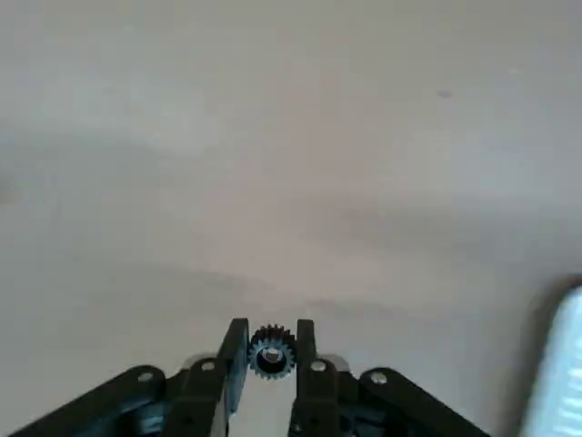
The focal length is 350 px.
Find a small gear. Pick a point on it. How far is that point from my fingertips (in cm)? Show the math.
Where the fingertips would meet: at (273, 338), depth ≈ 15.6 cm
Small gear: at (271, 346), depth ≈ 15.3 cm
Ahead = object depth − fingertip depth = 15.3 − 15.6 = -0.3 cm
Right of the fingertips ≈ -0.1 cm
Down from the fingertips ≈ 0.3 cm
Distance = √(ahead² + right² + down²) = √((-0.3)² + (-0.1)² + 0.3²) = 0.4 cm
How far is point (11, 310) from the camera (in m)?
0.231
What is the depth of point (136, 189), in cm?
21.6
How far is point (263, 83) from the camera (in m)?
0.204
